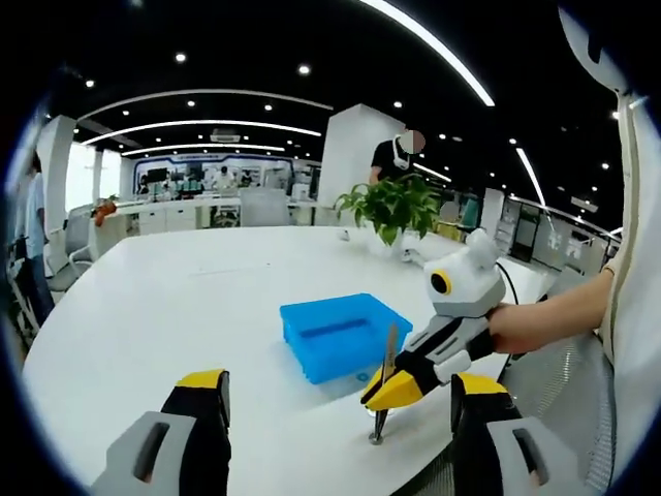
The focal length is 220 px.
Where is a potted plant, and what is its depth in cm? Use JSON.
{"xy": [398, 206], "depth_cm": 69.6}
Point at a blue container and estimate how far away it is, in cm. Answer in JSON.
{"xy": [336, 336], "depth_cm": 34.1}
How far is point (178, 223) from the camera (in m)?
1.88
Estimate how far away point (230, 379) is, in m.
0.22
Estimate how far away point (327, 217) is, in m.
3.19
